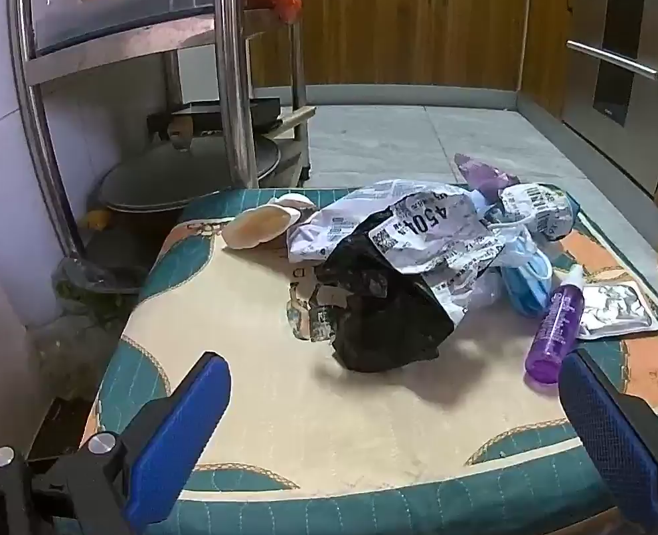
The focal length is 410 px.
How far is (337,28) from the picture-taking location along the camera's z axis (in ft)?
4.940

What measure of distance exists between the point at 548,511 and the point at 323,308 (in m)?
0.233

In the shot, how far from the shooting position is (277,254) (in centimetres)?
41.1

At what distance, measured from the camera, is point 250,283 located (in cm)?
37.8

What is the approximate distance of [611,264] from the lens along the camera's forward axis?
1.156 feet

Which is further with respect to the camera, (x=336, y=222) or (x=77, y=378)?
(x=77, y=378)

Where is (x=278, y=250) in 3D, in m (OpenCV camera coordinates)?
(-0.052, -0.017, 0.416)

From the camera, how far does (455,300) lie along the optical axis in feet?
0.803

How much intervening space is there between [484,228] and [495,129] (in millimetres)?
1356

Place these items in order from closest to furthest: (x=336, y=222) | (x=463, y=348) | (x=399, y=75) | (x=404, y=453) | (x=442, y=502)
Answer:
(x=442, y=502) → (x=404, y=453) → (x=463, y=348) → (x=336, y=222) → (x=399, y=75)

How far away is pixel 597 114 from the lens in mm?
936

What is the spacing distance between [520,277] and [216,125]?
28.08 inches

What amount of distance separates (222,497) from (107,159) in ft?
2.468

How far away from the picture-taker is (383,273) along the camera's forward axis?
0.257 m

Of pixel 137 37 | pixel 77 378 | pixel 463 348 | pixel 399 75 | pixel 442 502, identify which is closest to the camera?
pixel 442 502

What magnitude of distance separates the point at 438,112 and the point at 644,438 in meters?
1.726

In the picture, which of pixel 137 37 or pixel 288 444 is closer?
pixel 288 444

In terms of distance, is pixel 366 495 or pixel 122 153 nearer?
pixel 366 495

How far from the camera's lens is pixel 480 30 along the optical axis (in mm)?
1430

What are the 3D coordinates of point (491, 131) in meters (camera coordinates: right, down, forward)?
(0.603, -0.511, 1.395)

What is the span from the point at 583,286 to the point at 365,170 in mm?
872

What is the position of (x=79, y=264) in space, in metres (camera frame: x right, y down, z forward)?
(-0.417, 0.001, 0.589)

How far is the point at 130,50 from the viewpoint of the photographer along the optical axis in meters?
0.415
